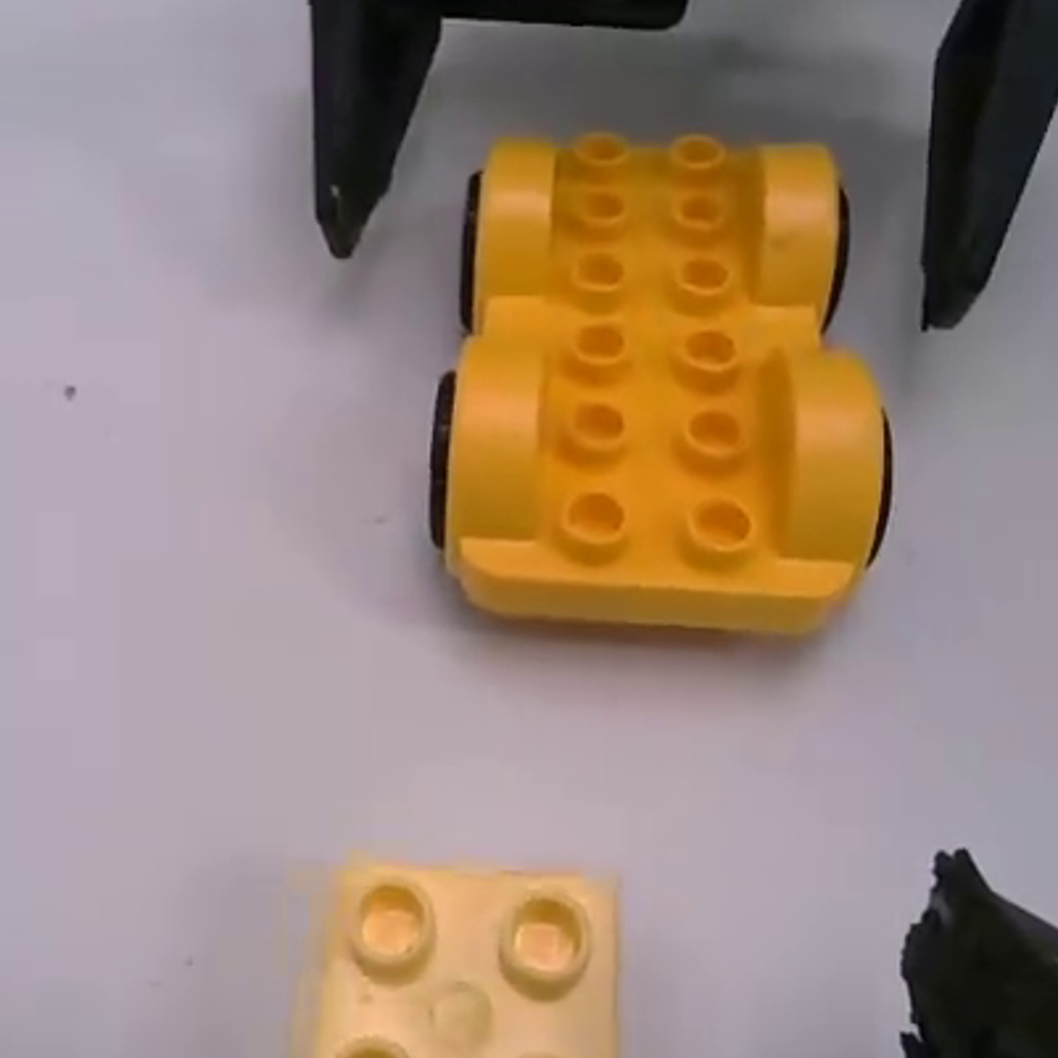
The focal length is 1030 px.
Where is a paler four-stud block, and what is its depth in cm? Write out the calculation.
Location: (460, 1043)
Edges: (304, 1023), (618, 1023)
Size in the image = 618 - 304 = 314 px
Actual size ~ 3.2 cm
Distance from the camera = focal length * actual size / size in the image = 1030 * 3.2 / 314 = 10.5 cm
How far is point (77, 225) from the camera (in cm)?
21.4
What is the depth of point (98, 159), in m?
0.227
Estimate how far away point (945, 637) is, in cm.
14.8
